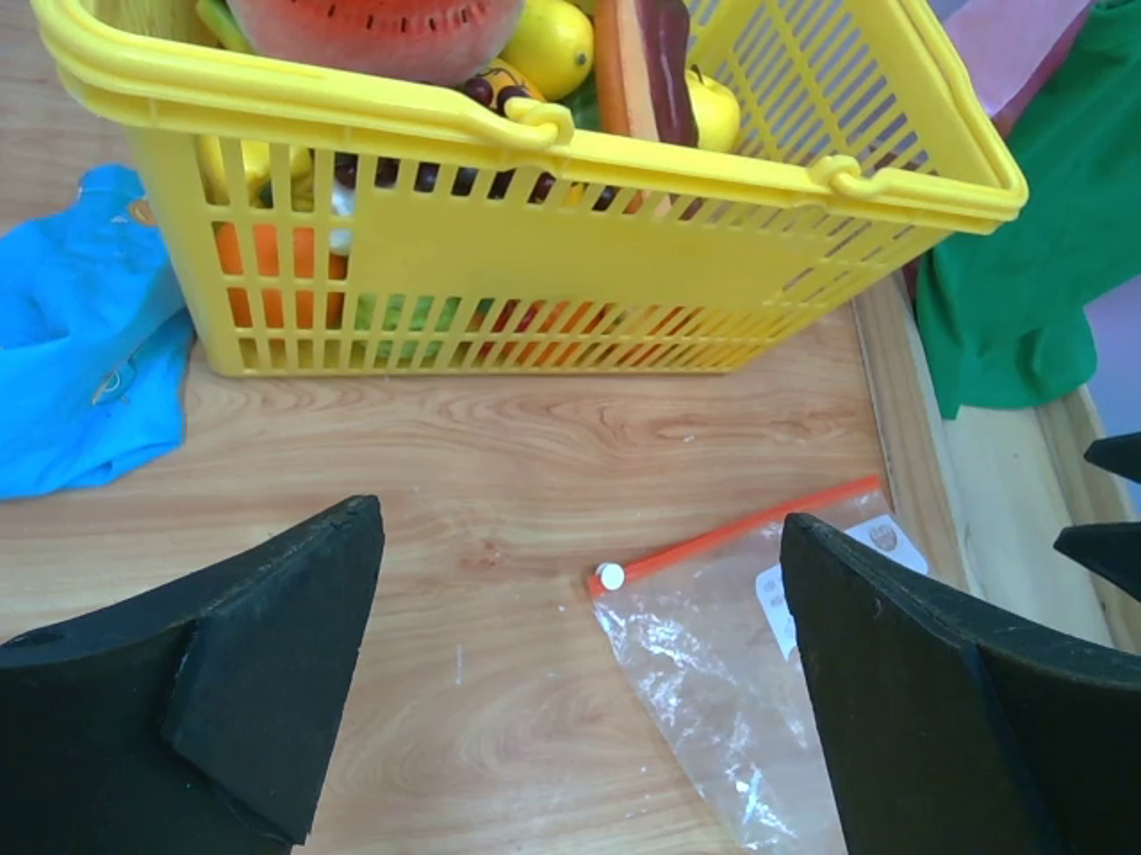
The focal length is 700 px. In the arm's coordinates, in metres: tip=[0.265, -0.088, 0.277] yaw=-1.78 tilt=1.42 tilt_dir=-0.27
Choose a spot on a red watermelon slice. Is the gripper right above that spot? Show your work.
Red watermelon slice: at (437, 43)
Going straight down, the gripper lands at: (393, 706)
Gap right in the image ≈ -0.051 m (measured parallel to the ground, though from here the point appears right of the landing spot)
Gap up in the image ≈ 0.325 m
Image right, in the arm's axes = (cos(yaw), sin(yaw)) = (cos(-1.78), sin(-1.78)) = (-0.208, -0.978)
Image up, in the arm's axes = (-sin(yaw), cos(yaw)) = (0.978, -0.208)
Move = gap right · image right + gap up · image up = -0.051 · (-0.208, -0.978) + 0.325 · (0.978, -0.208) = (0.328, -0.018) m
Target = tip + move = (0.265, -0.088) + (0.328, -0.018) = (0.593, -0.106) m
Distance to move = √(0.328² + (-0.018)²) = 0.328 m
Lined up (within 0.02 m)? 0.328 ≥ 0.02, so no
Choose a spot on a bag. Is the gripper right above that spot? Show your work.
Bag: at (699, 627)
Going straight down, the gripper lands at: (393, 706)
Gap right in the image ≈ 0.188 m
Gap up in the image ≈ 0.064 m
Image right, in the arm's axes = (cos(yaw), sin(yaw)) = (cos(-1.78), sin(-1.78)) = (-0.208, -0.978)
Image up, in the arm's axes = (-sin(yaw), cos(yaw)) = (0.978, -0.208)
Move = gap right · image right + gap up · image up = 0.188 · (-0.208, -0.978) + 0.064 · (0.978, -0.208) = (0.023, -0.197) m
Target = tip + move = (0.265, -0.088) + (0.023, -0.197) = (0.288, -0.285) m
Distance to move = √(0.023² + (-0.197)²) = 0.198 m
Lined up (within 0.02 m)? 0.198 ≥ 0.02, so no
